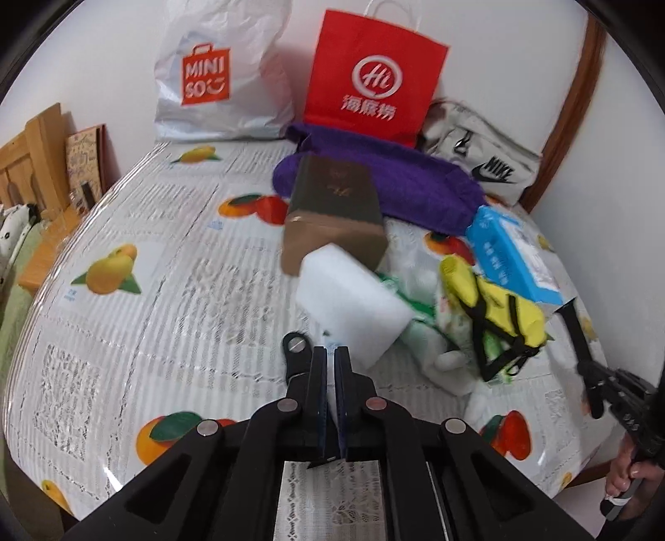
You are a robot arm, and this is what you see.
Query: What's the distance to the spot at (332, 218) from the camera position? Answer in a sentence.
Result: Seen from the camera, the spot at (332, 218) lies at a depth of 0.182 meters.
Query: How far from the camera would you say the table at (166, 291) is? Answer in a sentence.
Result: Measured from the camera, the table at (166, 291) is 0.181 meters away.
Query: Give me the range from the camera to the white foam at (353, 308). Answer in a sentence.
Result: The photo places the white foam at (353, 308) at a depth of 0.159 meters.
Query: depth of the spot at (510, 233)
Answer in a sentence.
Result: Measured from the camera, the spot at (510, 233) is 0.261 meters away.
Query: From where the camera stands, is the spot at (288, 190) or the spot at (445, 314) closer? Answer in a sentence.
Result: Between the spot at (288, 190) and the spot at (445, 314), the lens is nearest to the spot at (445, 314).
